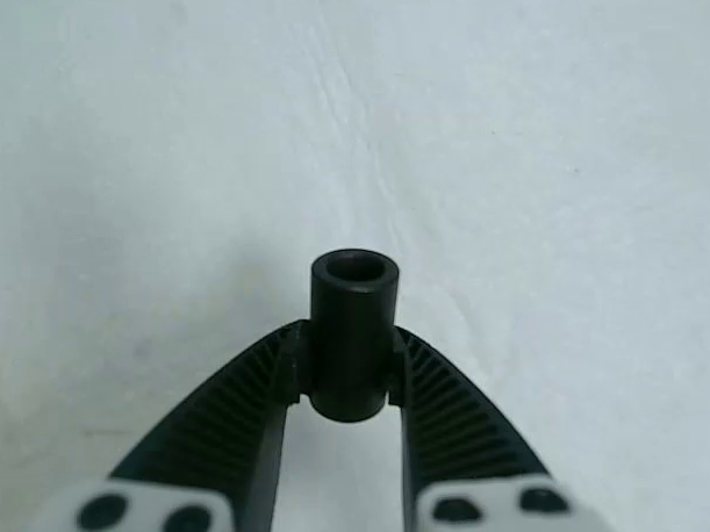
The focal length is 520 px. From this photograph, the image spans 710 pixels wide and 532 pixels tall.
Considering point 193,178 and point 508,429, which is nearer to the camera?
point 508,429

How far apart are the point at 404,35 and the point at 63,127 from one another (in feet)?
0.42

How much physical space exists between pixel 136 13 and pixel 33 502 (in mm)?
177

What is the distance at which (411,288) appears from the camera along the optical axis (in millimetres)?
174

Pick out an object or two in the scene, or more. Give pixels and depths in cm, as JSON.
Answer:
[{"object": "black sleeve", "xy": [352, 322], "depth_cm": 11.3}]

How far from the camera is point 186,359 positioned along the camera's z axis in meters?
0.18

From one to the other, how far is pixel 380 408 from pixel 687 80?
14.7 centimetres

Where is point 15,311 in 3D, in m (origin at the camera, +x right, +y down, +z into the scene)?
(-0.120, 0.016, 0.188)

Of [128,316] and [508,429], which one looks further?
[128,316]

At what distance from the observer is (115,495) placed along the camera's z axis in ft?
0.25

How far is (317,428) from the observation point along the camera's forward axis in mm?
172

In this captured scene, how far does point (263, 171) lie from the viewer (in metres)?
0.18

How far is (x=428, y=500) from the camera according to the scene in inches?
2.99

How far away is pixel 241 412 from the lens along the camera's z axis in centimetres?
9.8

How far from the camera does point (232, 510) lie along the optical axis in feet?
0.25

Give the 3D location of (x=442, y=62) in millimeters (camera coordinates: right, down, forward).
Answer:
(30, -70, 180)

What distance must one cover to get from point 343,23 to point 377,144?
46 millimetres

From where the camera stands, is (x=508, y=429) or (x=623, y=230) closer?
(x=508, y=429)
